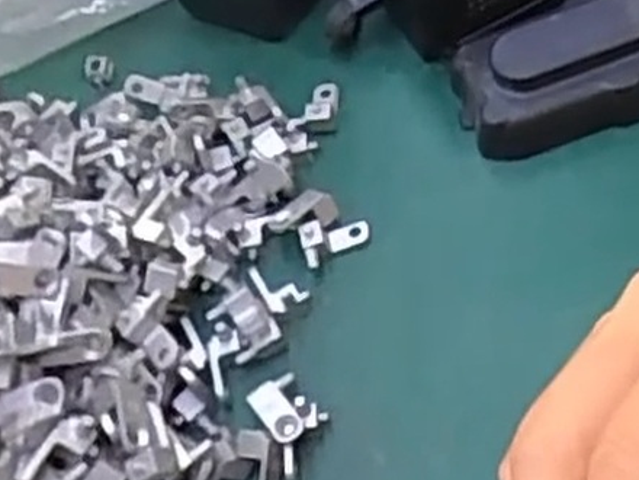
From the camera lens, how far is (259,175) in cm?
39.4

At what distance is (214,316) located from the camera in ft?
1.23

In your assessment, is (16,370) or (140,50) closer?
(16,370)

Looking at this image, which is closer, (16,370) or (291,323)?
(16,370)

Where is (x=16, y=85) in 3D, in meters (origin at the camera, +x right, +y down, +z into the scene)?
(-0.124, -0.065, 0.460)

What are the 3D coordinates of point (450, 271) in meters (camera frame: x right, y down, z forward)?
(0.046, 0.011, 0.374)

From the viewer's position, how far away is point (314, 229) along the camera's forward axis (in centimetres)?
38.1

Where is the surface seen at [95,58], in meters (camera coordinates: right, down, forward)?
(-0.092, -0.075, 0.453)

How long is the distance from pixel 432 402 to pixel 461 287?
42 millimetres

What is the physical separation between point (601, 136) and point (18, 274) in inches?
8.07

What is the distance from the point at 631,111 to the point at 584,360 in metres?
0.17

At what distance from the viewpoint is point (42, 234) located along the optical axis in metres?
0.38

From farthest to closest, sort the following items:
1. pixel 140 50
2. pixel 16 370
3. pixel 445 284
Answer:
pixel 140 50 > pixel 445 284 > pixel 16 370

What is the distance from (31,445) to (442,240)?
0.15m

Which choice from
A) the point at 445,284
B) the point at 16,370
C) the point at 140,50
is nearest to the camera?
the point at 16,370

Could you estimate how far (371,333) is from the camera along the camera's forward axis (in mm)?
367

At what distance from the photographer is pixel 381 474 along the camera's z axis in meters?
0.34

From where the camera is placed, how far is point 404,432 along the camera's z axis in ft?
1.14

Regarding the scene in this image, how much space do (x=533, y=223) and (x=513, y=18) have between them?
83 mm

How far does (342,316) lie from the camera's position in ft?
1.22

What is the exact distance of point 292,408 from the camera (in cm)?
34.7

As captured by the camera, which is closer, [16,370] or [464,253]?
[16,370]

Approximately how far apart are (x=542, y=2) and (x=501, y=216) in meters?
0.09
